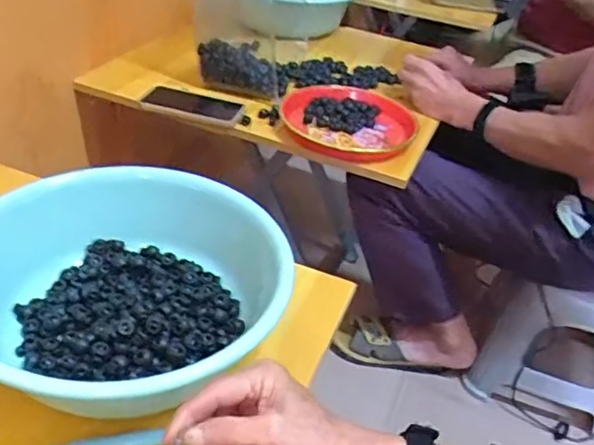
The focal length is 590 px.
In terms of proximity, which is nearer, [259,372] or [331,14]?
[259,372]

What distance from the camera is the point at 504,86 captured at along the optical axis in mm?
1167

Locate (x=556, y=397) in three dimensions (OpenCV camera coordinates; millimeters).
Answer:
(493, 335, 1122)

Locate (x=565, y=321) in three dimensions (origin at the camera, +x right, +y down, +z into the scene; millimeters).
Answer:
(470, 175, 1045)

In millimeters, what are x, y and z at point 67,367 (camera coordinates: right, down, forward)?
(-206, 130, 508)

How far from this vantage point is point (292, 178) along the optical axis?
1402 mm

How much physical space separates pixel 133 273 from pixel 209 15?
773 millimetres

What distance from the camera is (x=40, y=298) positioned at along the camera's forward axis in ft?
1.879

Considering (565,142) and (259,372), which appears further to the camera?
(565,142)

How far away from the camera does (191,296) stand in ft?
1.891

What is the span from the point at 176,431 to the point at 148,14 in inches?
42.41

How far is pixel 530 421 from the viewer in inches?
45.34

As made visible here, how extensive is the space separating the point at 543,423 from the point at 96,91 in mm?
1034

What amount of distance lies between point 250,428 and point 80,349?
0.242 metres

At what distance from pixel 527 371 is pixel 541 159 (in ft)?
1.429

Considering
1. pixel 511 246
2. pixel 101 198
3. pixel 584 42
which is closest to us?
pixel 101 198

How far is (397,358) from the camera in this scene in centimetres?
119.6

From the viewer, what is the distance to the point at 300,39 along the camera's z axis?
1256 mm

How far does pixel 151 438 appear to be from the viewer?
0.462 m

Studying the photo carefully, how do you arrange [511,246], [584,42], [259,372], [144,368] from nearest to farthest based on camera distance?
[259,372]
[144,368]
[511,246]
[584,42]

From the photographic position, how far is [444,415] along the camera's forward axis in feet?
3.931

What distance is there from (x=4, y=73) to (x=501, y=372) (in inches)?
40.45

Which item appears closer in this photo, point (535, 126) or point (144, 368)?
point (144, 368)
